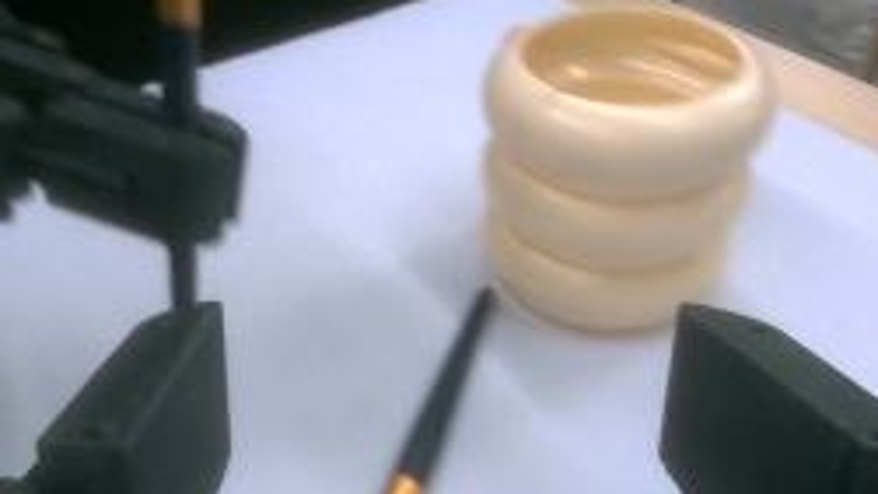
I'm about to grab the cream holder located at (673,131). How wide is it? 3.6 inches
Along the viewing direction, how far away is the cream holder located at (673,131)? 9.6 inches
